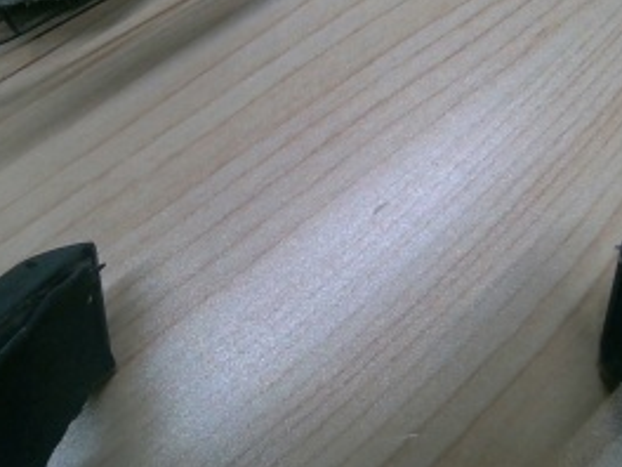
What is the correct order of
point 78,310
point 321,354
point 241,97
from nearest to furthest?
point 78,310 < point 321,354 < point 241,97

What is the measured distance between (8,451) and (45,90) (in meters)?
0.087

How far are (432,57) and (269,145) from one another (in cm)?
4.5

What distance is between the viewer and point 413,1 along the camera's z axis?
129mm

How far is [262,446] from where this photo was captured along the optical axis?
0.298 ft

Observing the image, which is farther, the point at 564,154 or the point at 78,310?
the point at 564,154

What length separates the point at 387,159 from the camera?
0.113 meters

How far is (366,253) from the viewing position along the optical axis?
104 mm

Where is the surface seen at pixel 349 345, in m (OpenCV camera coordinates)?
(0.007, 0.021, 0.098)

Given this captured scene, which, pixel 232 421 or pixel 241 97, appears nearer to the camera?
pixel 232 421

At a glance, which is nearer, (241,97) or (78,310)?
(78,310)

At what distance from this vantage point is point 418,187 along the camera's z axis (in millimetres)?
110

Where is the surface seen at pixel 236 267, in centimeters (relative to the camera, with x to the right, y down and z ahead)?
(-1.5, 0.7, 10.3)

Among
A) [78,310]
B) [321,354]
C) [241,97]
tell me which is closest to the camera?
[78,310]

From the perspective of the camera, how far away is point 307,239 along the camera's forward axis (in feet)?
0.346

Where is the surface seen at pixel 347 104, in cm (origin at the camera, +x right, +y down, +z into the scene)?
(0.8, -2.9, 11.8)

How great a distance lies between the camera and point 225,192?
0.109 m

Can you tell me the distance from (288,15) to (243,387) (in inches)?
3.52

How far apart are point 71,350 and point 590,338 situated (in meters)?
0.092

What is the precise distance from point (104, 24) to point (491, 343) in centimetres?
11.6

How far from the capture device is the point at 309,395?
0.309ft

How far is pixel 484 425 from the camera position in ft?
0.305

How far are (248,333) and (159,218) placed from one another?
0.031 m
